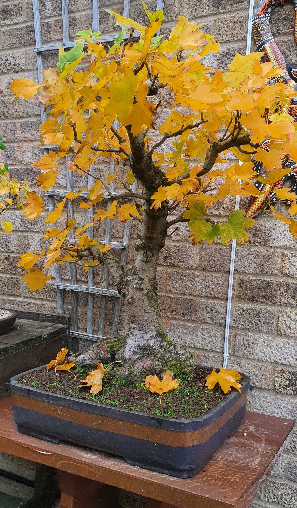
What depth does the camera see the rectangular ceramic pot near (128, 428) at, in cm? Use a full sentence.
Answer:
The rectangular ceramic pot near (128, 428) has a depth from the camera of 103.9 cm.
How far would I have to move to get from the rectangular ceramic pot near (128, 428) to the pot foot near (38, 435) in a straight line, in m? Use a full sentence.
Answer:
distance from the rectangular ceramic pot near (128, 428) to the pot foot near (38, 435) is roughly 0.247 m
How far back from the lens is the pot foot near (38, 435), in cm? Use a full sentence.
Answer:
The camera sees the pot foot near (38, 435) at a depth of 116.2 cm.
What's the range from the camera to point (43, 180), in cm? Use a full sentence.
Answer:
Point (43, 180) lies at roughly 102.1 cm from the camera.
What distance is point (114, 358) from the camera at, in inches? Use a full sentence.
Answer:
From the viewpoint of this photo, point (114, 358) is 49.7 in away.
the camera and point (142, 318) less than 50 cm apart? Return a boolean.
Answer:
false
